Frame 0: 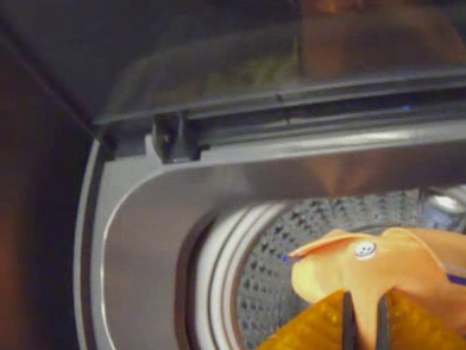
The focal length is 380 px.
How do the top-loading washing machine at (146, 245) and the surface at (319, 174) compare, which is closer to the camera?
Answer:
surface at (319, 174)
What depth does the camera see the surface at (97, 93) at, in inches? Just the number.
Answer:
10.0
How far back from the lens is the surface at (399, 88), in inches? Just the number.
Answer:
7.8
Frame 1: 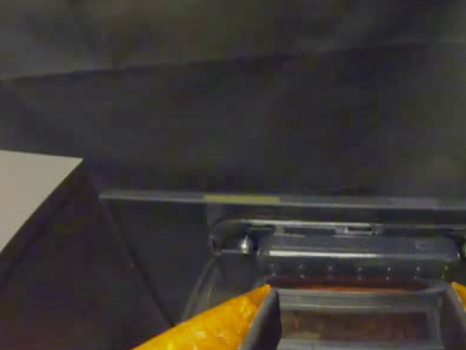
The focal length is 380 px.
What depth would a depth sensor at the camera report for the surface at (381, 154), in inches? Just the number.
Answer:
27.0
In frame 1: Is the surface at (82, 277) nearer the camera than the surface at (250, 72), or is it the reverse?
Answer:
surface at (82, 277)
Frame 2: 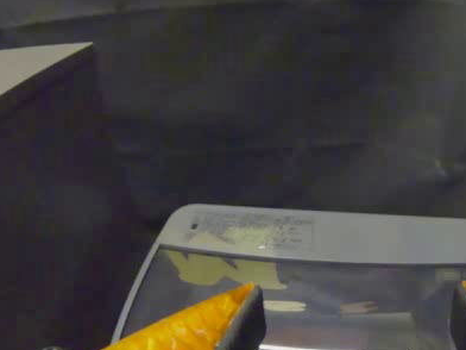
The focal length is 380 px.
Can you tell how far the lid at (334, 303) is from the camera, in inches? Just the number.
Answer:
12.4
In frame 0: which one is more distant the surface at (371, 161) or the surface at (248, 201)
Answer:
surface at (248, 201)
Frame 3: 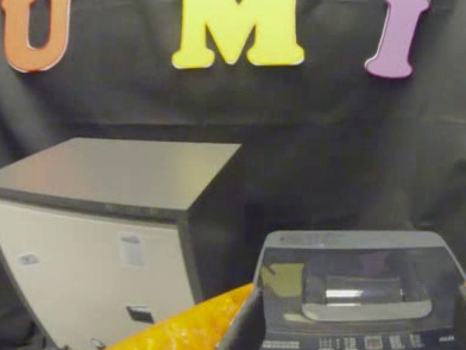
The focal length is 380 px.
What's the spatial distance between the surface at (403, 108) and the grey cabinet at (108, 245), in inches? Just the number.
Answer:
35.4
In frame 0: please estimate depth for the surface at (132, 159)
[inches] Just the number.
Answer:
10.8
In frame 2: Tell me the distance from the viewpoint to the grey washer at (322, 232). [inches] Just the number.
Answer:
14.4
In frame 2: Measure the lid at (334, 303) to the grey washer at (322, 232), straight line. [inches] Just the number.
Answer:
3.3
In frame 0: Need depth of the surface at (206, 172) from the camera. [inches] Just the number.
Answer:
9.6
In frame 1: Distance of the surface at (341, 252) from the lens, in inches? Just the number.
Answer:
8.4
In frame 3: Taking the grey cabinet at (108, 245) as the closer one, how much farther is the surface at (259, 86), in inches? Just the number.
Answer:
20.6
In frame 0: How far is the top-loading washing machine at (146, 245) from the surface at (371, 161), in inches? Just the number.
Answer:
6.7
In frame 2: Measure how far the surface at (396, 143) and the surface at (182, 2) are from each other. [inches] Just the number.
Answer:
21.3
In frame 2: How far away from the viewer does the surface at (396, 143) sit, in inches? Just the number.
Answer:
29.6
